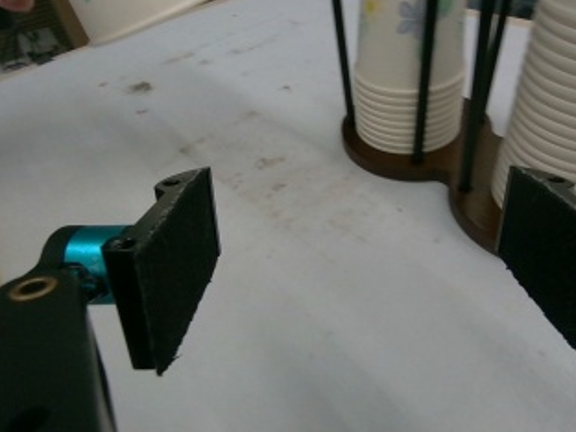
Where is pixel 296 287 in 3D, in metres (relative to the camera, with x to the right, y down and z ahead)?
(0.005, 0.037, 0.213)

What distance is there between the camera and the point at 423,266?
0.680 feet

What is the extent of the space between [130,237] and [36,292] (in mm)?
18

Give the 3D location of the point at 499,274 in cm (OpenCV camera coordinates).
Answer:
(10.8, 3.0, 19.5)

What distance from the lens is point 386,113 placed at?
0.799ft

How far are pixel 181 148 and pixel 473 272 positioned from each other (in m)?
0.24

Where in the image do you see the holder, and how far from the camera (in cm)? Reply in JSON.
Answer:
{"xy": [394, 161], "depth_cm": 25.7}

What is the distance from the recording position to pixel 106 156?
340 mm

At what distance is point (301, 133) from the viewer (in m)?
0.32

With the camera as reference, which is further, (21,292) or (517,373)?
(517,373)

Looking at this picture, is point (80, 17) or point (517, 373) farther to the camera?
point (80, 17)

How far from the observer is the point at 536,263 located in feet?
0.29

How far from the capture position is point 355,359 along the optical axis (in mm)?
179

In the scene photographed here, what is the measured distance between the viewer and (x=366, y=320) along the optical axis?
0.19 m

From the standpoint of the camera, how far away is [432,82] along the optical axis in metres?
0.23

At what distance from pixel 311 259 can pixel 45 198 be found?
0.21m

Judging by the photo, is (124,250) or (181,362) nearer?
(124,250)
